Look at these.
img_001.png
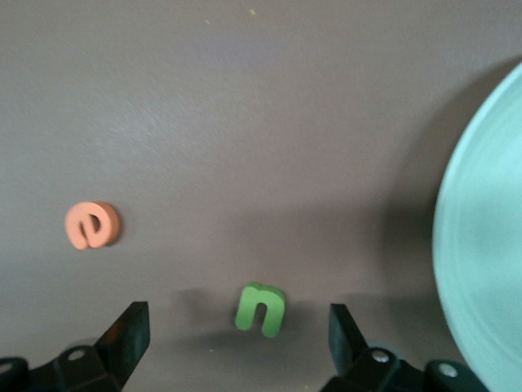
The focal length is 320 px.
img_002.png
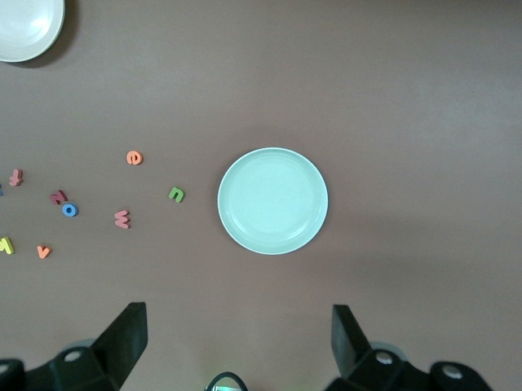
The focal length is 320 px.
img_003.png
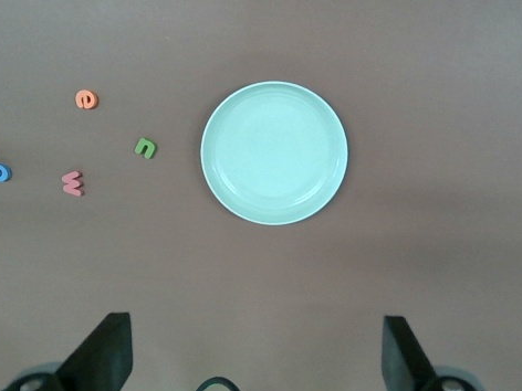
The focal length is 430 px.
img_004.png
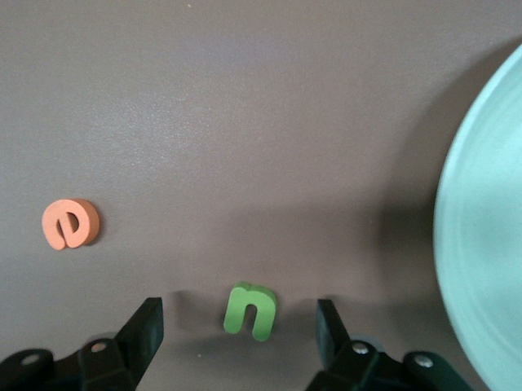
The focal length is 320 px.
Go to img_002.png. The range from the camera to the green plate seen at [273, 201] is 59 centimetres.
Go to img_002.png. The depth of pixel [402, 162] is 57 centimetres.
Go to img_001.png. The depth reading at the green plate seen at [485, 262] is 15 centimetres.
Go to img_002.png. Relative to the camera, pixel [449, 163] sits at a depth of 57 centimetres.
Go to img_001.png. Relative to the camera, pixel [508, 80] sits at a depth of 13 centimetres.
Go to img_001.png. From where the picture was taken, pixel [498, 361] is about 15 centimetres away.
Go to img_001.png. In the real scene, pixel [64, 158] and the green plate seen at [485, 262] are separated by 22 centimetres, point to point.
